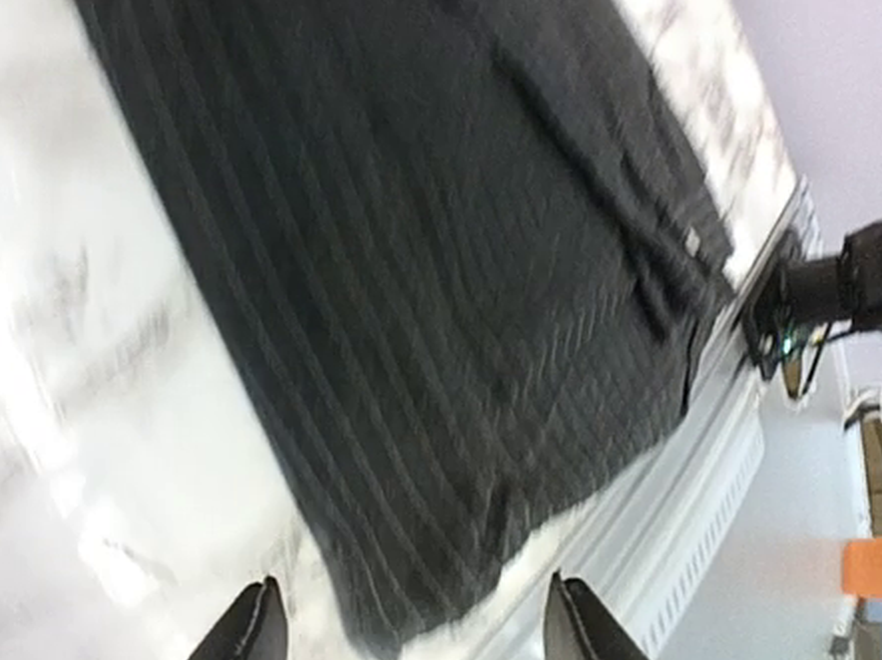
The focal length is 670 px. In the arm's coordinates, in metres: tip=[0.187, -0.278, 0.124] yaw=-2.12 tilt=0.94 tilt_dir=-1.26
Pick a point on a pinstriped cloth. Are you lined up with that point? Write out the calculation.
Pinstriped cloth: pixel (426, 170)
Going straight down, the gripper lands at: (157, 521)
Error right in the image ~ 0.099 m
Error up in the image ~ 0.125 m
Image right, in the arm's axes = (cos(yaw), sin(yaw)) = (cos(-2.12), sin(-2.12)) = (-0.522, -0.853)
Image up, in the arm's axes = (-sin(yaw), cos(yaw)) = (0.853, -0.522)
Move = error right * image right + error up * image up = 0.099 * (-0.522, -0.853) + 0.125 * (0.853, -0.522) = (0.055, -0.150) m
Goal = tip + move = (0.187, -0.278) + (0.055, -0.150) = (0.242, -0.428) m
Length of the move = sqrt(0.055**2 + (-0.150)**2) = 0.160 m
Lined up (within 0.02 m)? 0.160 >= 0.02, so no
